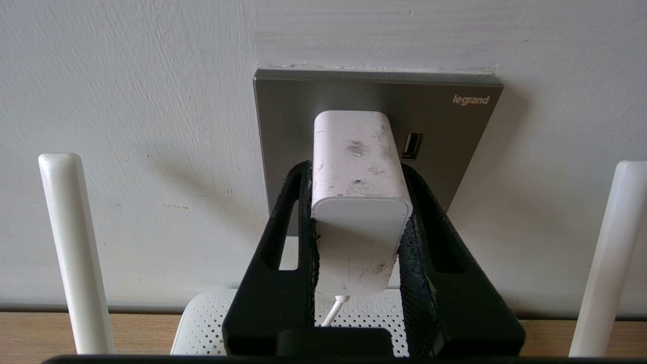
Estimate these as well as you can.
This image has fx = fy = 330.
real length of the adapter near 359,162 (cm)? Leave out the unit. 7.1
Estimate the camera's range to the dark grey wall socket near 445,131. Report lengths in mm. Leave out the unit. 127
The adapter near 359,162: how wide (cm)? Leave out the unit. 2.9
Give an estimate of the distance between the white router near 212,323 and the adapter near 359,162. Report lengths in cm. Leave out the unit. 15.8
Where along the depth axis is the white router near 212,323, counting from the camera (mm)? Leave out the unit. 203
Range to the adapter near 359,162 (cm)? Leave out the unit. 10.3
